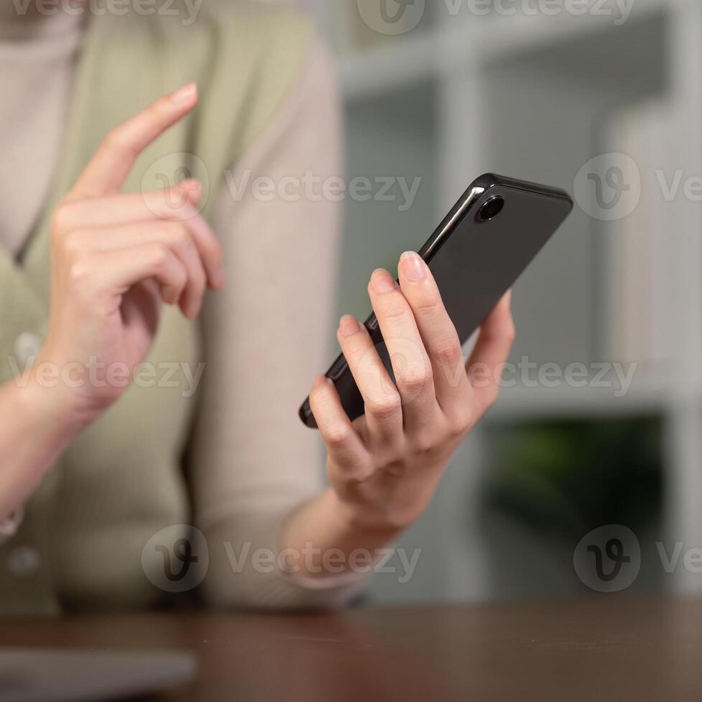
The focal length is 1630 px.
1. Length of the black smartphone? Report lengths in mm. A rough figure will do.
150 mm
